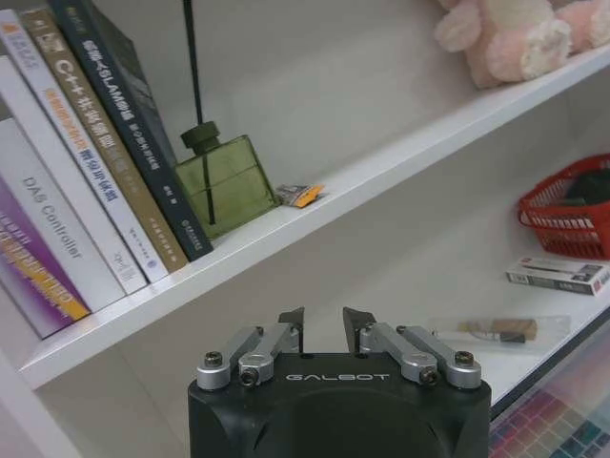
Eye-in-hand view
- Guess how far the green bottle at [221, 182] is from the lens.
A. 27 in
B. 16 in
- B
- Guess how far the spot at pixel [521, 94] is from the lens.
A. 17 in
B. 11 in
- A
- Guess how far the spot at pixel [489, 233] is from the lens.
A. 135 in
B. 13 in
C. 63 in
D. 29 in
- D
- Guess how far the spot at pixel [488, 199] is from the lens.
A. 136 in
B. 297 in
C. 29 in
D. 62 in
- C
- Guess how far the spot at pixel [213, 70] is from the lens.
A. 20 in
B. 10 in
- A
